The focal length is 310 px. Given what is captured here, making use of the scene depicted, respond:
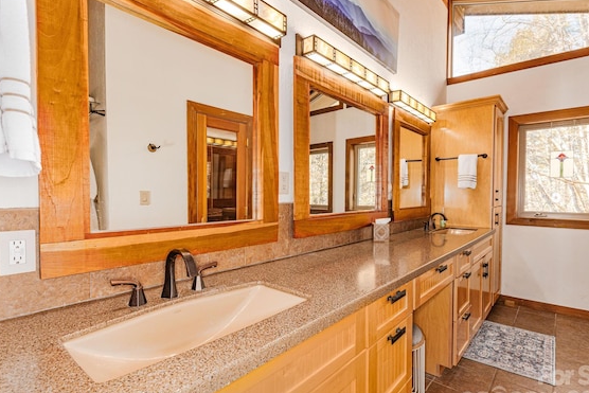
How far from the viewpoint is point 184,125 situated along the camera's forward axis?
1263mm

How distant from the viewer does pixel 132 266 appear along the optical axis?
1056mm

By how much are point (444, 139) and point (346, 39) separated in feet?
5.68

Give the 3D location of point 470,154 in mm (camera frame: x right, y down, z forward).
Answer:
(1755, -420, 2978)

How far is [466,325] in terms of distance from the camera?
215 centimetres

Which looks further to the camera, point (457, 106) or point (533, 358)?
point (457, 106)

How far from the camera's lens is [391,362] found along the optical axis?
1.25 meters

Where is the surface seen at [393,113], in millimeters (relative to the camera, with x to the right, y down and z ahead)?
(824, -683, 2518)

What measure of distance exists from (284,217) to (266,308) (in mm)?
583

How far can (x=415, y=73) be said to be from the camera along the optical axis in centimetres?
298

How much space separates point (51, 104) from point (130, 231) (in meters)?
0.43

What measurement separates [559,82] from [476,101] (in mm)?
950

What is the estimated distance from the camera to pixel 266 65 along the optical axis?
1489 mm

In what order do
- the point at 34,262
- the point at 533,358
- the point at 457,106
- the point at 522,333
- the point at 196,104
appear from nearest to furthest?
the point at 34,262 → the point at 196,104 → the point at 533,358 → the point at 522,333 → the point at 457,106

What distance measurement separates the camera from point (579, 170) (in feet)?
9.62

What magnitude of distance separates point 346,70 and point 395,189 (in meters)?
1.08

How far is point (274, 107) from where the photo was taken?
152 cm

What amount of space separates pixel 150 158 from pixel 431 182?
285 cm

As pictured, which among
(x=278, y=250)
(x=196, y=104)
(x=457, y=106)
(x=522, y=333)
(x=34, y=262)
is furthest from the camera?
(x=457, y=106)

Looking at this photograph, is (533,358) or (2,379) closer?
(2,379)

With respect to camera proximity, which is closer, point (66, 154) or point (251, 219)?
point (66, 154)

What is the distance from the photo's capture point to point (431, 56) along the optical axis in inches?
130

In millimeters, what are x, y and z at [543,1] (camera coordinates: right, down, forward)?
(2687, -2096, 3219)
